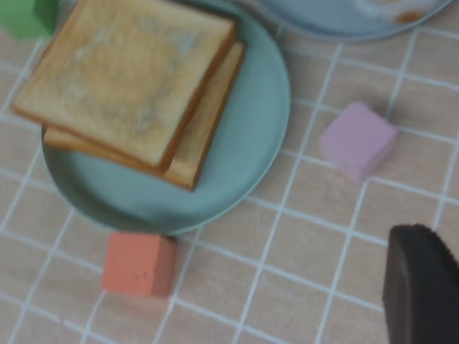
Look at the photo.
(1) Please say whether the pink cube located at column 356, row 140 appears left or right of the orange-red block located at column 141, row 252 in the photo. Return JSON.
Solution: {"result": "right"}
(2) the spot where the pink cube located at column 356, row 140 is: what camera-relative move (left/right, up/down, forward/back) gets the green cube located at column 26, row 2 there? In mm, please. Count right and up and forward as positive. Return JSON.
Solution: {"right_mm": 240, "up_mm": -108, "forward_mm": -94}
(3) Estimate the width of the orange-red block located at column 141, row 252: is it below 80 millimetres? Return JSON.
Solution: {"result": true}
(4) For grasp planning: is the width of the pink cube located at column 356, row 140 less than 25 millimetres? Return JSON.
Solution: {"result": false}
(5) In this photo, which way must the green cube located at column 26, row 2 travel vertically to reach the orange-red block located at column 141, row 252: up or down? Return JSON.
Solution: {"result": "down"}
